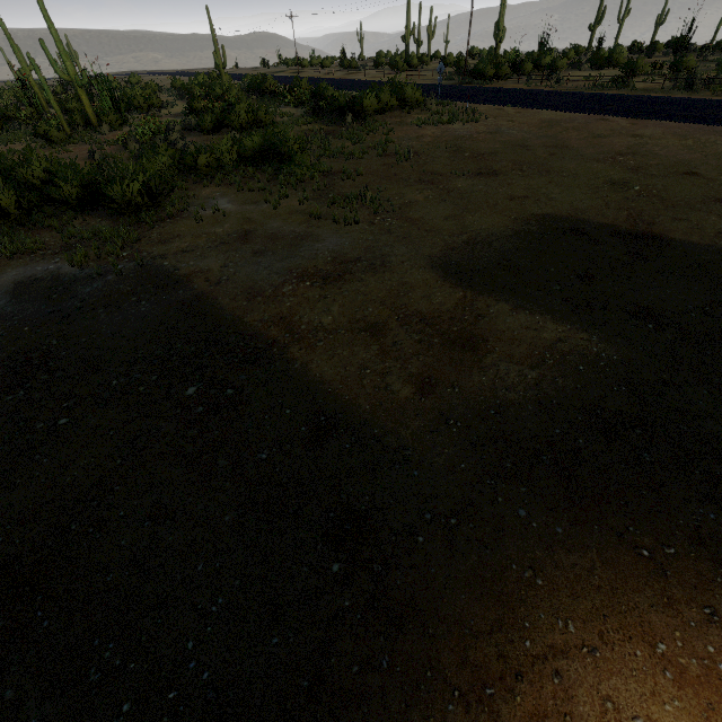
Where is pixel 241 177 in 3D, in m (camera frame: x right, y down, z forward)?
(-5.73, -8.83, 17.39)

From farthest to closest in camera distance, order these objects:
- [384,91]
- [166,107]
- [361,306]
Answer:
1. [166,107]
2. [384,91]
3. [361,306]

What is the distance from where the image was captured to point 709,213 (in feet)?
34.3

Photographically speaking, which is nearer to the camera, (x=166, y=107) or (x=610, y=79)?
(x=610, y=79)

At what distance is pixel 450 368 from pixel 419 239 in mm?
5504

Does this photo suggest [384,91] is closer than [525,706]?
No

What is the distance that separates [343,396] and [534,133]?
2055cm

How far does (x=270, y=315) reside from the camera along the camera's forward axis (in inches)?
317

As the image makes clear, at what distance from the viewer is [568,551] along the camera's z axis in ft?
13.1

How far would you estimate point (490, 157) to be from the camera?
1650cm

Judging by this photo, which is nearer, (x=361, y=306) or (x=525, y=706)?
(x=525, y=706)

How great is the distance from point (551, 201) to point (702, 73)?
120ft

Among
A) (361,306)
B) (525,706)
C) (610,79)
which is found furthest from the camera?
(610,79)

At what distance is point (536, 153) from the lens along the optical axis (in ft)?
54.0

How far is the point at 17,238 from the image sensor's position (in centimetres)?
1175

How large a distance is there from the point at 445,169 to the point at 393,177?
7.67ft

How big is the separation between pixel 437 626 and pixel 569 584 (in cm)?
144

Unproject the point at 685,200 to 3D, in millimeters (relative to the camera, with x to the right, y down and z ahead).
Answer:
(10206, -5058, 11359)

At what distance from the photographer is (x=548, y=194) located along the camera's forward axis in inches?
496

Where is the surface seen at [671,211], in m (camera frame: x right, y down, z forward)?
(9.30, -4.47, 10.80)

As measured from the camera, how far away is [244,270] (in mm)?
9914

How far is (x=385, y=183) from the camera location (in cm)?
1494

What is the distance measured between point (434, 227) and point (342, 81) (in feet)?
164
